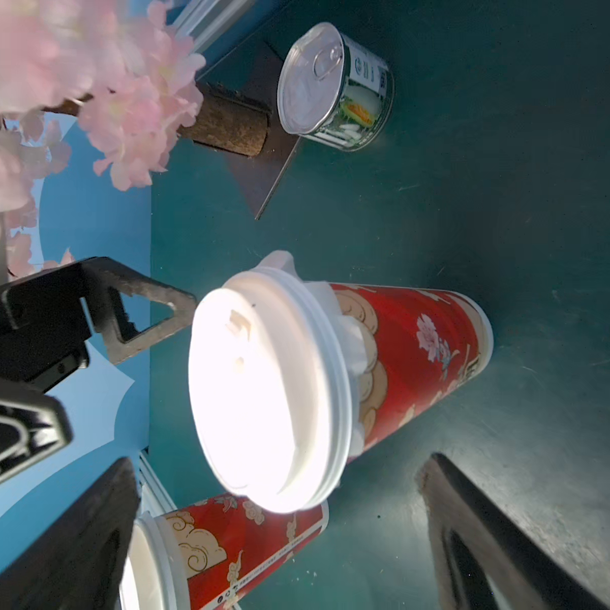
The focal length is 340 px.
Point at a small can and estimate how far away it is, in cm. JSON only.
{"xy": [334, 81], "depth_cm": 25.3}
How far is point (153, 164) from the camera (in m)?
0.192
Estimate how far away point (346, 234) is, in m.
0.321
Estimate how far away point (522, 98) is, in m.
0.211
